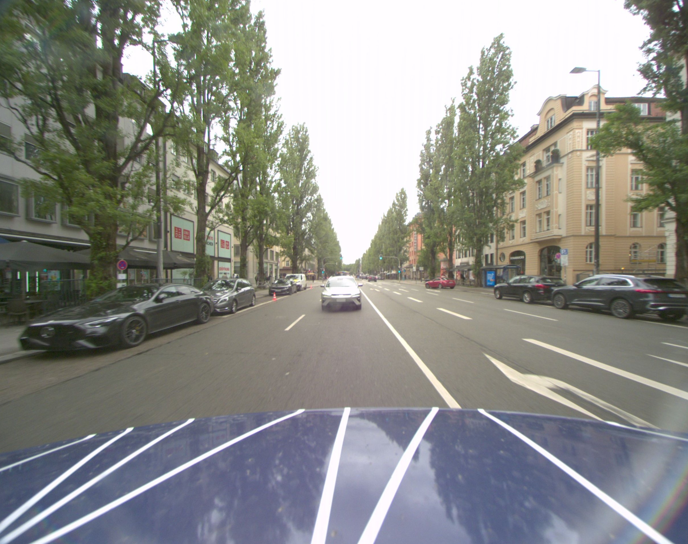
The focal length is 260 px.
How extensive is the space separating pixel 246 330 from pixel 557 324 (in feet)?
33.5

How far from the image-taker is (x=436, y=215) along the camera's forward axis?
149 feet

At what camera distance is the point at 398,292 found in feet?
77.4

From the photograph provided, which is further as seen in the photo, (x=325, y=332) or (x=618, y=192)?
(x=618, y=192)

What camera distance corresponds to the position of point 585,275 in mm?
26591

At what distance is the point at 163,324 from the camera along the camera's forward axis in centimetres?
703

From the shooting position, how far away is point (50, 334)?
16.7ft

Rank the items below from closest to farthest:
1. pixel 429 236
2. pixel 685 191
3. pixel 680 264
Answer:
pixel 685 191, pixel 680 264, pixel 429 236

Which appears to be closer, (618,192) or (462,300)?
(462,300)

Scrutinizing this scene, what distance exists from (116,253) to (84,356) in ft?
27.3

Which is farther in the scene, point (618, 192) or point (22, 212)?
point (618, 192)

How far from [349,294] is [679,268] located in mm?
15812

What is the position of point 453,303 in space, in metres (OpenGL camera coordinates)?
(6.30, -1.79, -14.75)

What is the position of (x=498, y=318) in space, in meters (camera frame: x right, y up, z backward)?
(5.81, -1.73, -9.63)

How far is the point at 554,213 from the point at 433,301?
923 inches

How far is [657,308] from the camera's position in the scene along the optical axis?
337 inches

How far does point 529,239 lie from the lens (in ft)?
111

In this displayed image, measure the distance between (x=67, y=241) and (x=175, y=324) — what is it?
1357 cm

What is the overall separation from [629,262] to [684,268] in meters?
21.3

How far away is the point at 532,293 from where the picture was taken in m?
14.3

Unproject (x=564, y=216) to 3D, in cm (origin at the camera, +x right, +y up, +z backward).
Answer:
(2403, 598, -2805)

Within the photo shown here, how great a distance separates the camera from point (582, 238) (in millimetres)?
26699

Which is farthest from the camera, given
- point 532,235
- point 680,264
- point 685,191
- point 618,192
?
point 532,235
